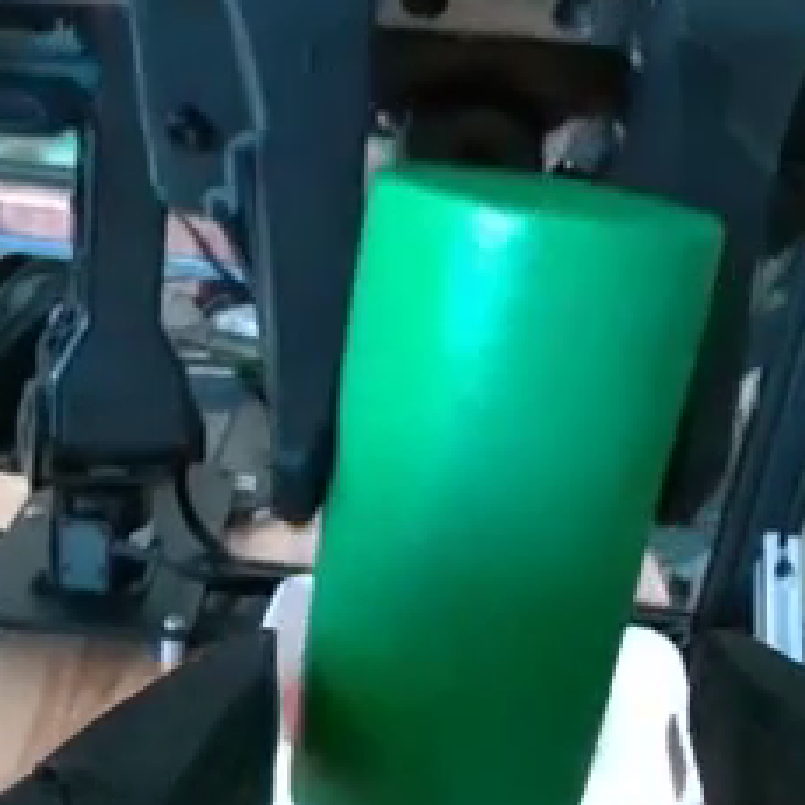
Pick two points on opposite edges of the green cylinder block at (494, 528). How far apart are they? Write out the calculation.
True size: about 2.8 cm
Opposite edges: (331, 496), (637, 557)
Size in the image = sqrt((637 - 331)^2 + (557 - 496)^2) = 312 px
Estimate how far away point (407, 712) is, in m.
0.10
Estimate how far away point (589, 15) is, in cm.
15.0
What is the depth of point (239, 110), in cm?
14.6
